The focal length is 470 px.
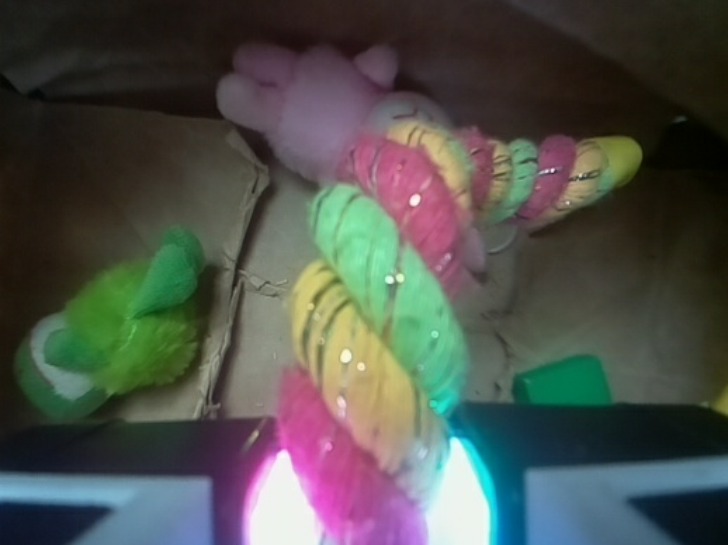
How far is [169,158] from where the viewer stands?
0.581 ft

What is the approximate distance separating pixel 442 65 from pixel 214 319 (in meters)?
0.12

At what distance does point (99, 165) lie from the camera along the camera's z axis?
0.575 ft

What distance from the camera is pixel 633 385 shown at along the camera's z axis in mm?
169

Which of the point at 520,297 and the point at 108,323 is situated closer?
the point at 108,323

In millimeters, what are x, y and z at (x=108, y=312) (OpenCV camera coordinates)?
(-77, 12, 135)

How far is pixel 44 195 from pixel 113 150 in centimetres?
3.2

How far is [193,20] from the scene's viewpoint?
0.15 metres

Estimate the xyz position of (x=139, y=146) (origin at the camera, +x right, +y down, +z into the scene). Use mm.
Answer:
(-88, -49, 177)

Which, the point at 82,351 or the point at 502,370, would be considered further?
the point at 502,370

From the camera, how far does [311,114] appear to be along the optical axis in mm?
149

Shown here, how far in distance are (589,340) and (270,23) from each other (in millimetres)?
158

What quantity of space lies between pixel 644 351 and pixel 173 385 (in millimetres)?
174

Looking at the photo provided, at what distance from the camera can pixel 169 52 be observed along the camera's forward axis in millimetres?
160

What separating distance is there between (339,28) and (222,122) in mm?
60

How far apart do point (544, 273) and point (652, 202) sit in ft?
0.15

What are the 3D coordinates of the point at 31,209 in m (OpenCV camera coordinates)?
(-0.129, -0.025, 0.170)

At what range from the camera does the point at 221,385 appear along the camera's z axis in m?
0.17

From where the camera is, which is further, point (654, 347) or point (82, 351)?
point (654, 347)

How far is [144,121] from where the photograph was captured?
178mm

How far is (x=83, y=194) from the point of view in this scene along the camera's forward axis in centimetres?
17.3
